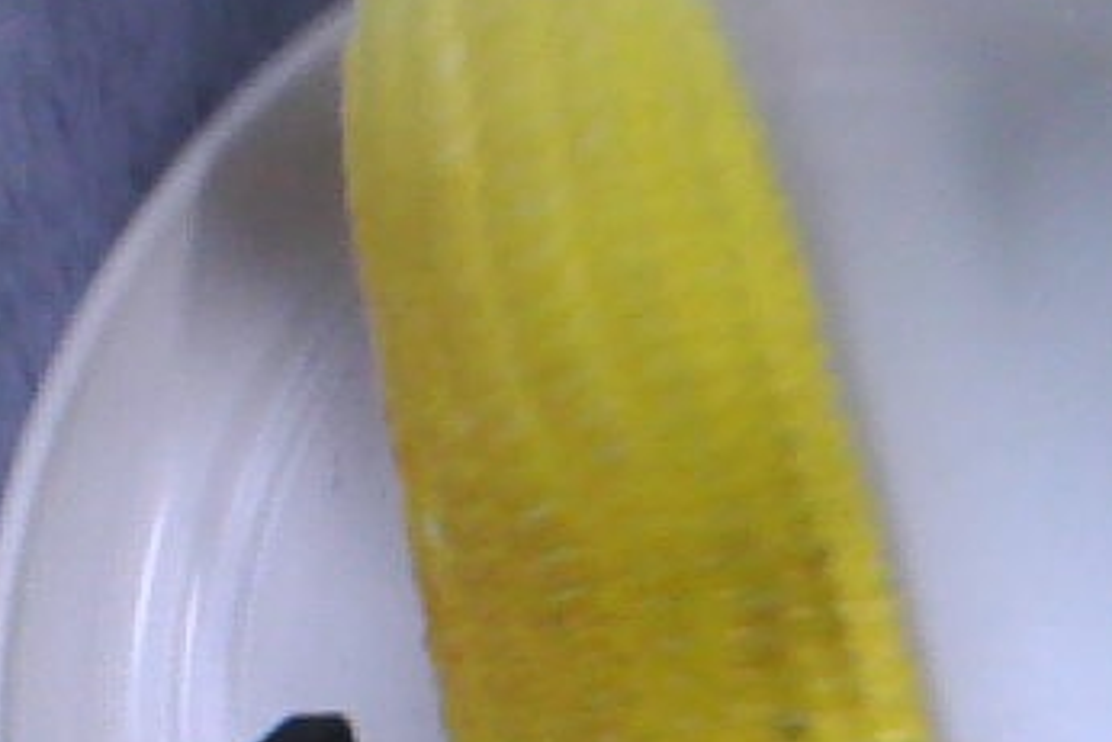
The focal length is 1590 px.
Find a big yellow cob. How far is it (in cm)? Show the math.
Pixel: (679, 679)
Endpoints: (412, 539), (850, 434)
Size in the image = √((850 − 412)² + (539 − 434)²) = 450 px
Physical size ≈ 4.4 cm
Distance from the camera = focal length × physical size / size in the image = 1590 × 4.4 / 450 = 15.5 cm
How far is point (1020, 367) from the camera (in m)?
0.188
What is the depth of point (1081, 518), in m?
0.188
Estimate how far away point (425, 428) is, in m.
0.155
